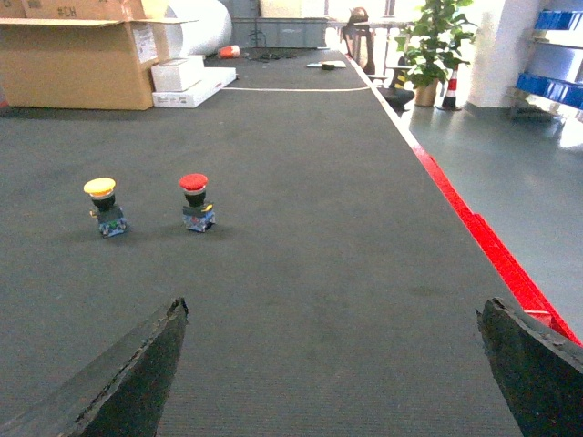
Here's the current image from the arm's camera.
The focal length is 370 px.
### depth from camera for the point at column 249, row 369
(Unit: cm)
Depth: 34.0 centimetres.

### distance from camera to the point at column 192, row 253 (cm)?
That's 49.3 centimetres.

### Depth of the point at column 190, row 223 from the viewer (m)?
It's about 0.534 metres away.

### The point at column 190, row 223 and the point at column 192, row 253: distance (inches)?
It's about 2.4 inches.

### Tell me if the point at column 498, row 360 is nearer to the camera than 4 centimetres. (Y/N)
N

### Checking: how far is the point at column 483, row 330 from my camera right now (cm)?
The depth is 10.0 centimetres.

